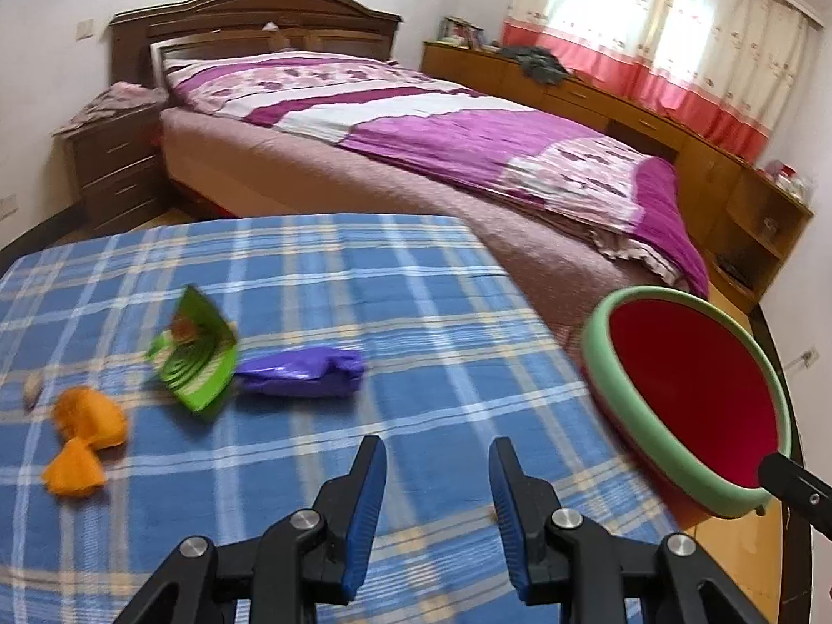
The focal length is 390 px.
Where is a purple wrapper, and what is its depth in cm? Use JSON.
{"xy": [313, 371], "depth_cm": 20.6}
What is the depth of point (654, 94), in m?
2.226
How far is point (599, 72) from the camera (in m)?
2.379
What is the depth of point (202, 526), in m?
0.148
